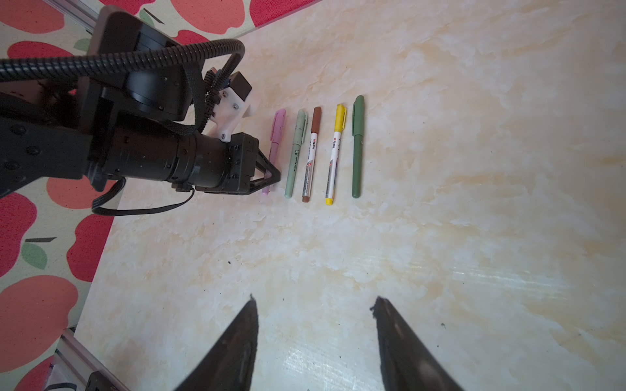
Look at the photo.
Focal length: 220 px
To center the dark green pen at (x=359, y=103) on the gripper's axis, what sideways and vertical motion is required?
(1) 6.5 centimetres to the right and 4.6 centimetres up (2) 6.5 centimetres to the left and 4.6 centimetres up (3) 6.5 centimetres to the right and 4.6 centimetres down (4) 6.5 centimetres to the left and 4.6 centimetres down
1
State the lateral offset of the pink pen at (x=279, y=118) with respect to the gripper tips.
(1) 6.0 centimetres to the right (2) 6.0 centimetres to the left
2
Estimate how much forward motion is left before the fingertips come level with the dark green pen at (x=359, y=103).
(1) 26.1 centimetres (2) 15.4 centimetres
1
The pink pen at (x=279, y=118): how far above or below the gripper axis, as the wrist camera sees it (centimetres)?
1.3 centimetres up
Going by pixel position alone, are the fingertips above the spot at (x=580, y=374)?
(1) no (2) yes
2
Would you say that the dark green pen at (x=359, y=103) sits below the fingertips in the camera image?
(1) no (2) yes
1
